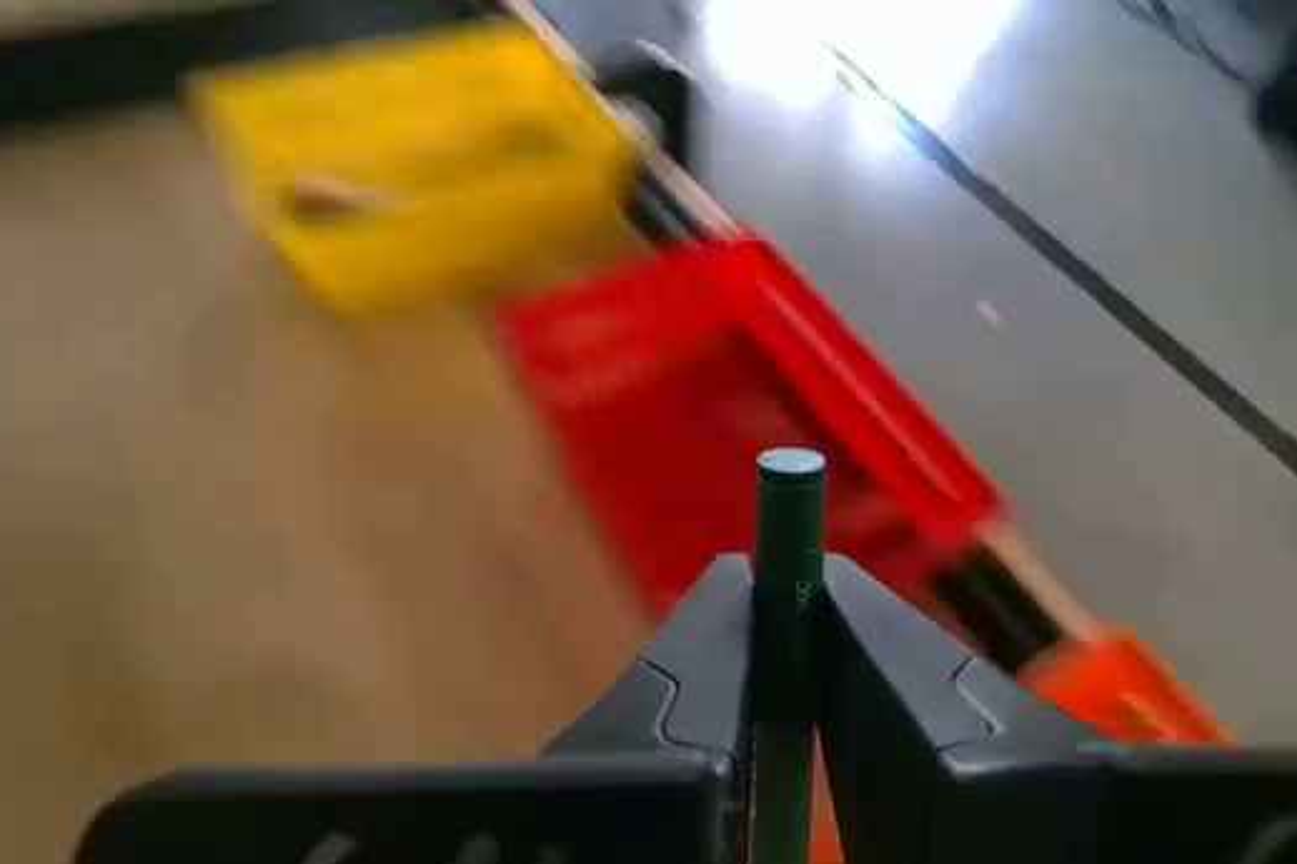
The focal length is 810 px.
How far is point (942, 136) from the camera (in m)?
2.028
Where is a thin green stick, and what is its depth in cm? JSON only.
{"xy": [787, 584], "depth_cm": 9.4}
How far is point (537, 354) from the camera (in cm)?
29.3
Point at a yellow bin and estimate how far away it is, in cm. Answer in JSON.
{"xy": [431, 159], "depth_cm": 40.6}
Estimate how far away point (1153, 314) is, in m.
1.705
